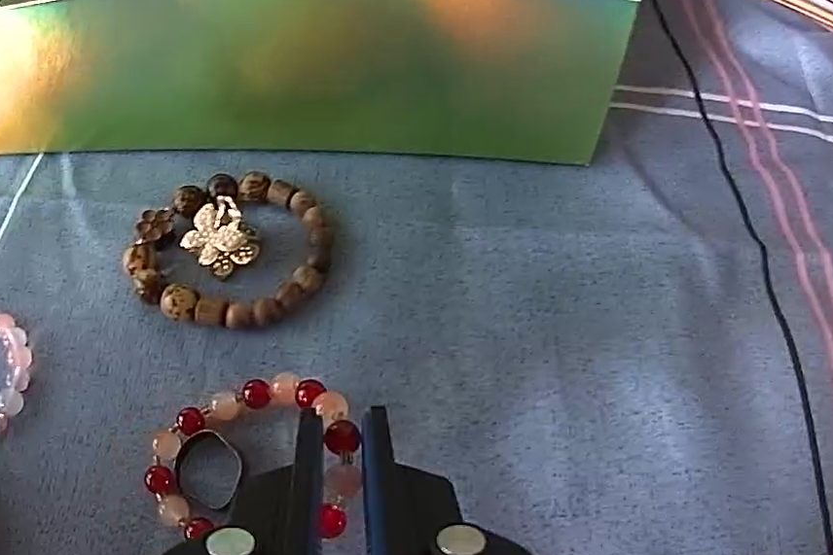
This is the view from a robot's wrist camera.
The green box at pixel (412, 64) is fixed in place; which horizontal direction should the blue cloth at pixel (568, 340) be shifted to reach it?
[A] left [B] right
[A] left
In this photo, with respect to the rhinestone flower charm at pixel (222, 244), does the green box at pixel (412, 64) appear left or right?
[A] right [B] left
[A] right
Is the rhinestone flower charm thinner than 1.3 inches in width?
[A] Yes [B] No
[A] Yes
As seen in the frame, should the green box at pixel (412, 64) be carried up or down to reach the blue cloth at pixel (568, 340)?
[A] down [B] up
[A] down
